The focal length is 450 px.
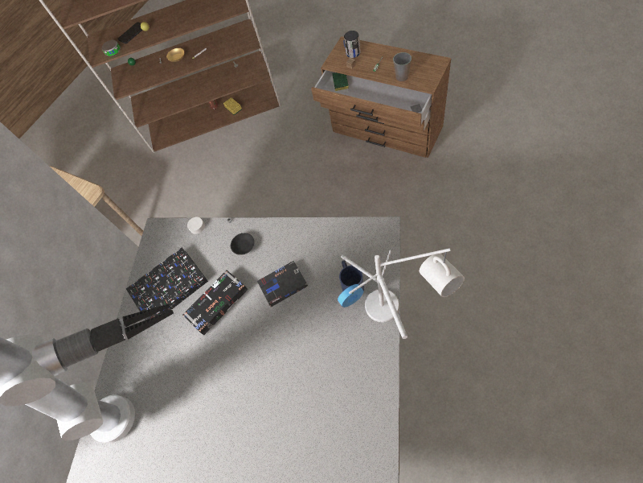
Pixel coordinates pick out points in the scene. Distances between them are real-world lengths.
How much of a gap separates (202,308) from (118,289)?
1.863 feet

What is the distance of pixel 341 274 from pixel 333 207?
119.6 cm

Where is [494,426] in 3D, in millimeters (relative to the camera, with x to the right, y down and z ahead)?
(707, 753, 1829)

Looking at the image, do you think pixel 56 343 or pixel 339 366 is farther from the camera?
pixel 339 366

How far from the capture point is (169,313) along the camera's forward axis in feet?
3.286

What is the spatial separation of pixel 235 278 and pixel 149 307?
0.961 feet

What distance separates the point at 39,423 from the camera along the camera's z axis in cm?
138.3

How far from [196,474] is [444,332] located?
1.241 m

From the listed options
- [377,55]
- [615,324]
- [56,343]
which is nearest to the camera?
[56,343]

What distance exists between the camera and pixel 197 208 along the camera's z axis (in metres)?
2.587

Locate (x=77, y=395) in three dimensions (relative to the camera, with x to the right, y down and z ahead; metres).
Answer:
(-0.596, 0.376, 1.095)

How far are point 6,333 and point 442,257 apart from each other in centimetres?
122.1

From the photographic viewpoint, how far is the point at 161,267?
149.3 cm

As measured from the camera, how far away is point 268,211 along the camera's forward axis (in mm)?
2500

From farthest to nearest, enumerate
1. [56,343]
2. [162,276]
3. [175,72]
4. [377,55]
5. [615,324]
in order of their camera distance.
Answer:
[175,72] → [377,55] → [615,324] → [162,276] → [56,343]

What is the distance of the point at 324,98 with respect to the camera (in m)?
2.263

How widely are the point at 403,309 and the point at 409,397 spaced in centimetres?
39.6

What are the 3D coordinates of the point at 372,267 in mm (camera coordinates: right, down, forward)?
(161, 82, 1410)

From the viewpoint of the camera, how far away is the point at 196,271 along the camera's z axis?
1465 mm

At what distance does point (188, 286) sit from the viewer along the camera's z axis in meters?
1.443

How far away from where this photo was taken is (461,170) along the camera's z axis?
243.1 centimetres
